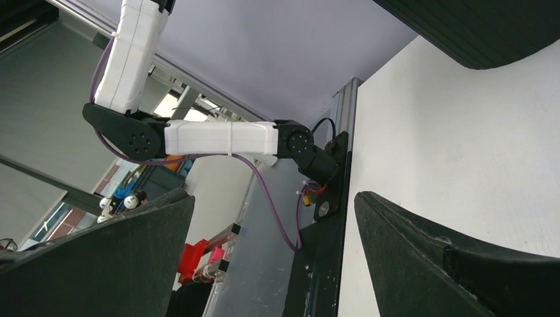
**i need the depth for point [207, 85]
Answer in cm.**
86.4 cm.

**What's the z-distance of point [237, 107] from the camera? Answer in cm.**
87.9 cm.

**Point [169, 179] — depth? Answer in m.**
2.537 m.

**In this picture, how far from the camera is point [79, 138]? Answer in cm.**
255.5 cm.

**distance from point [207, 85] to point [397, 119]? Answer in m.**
0.585 m.

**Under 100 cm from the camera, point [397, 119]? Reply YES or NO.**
YES.

